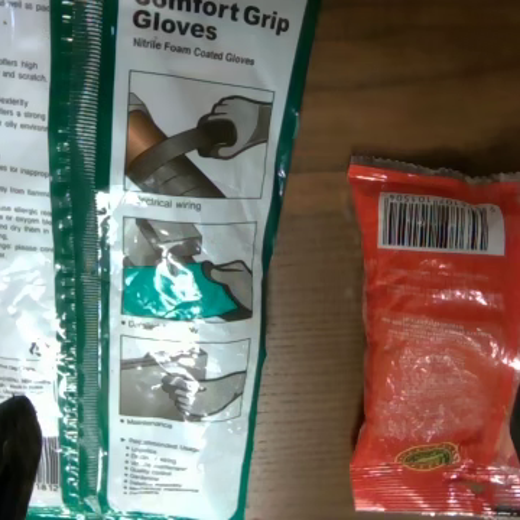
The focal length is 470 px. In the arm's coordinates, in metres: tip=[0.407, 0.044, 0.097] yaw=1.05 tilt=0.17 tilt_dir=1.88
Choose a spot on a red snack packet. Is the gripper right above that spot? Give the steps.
Red snack packet: at (501, 253)
Going straight down, the gripper lands at: (238, 282)
Gap right in the image ~ 0.091 m
Gap up in the image ~ 0.015 m
Image right, in the arm's axes = (cos(yaw), sin(yaw)) = (cos(1.05), sin(1.05)) = (0.498, 0.867)
Image up, in the arm's axes = (-sin(yaw), cos(yaw)) = (-0.867, 0.498)
Move = gap right * image right + gap up * image up = 0.091 * (0.498, 0.867) + 0.015 * (-0.867, 0.498) = (0.032, 0.086) m
New position = tip + move = (0.407, 0.044) + (0.032, 0.086) = (0.439, 0.130) m
Distance to move = sqrt(0.032**2 + 0.086**2) = 0.092 m
Lined up (within 0.02 m)? 0.092 >= 0.02, so no
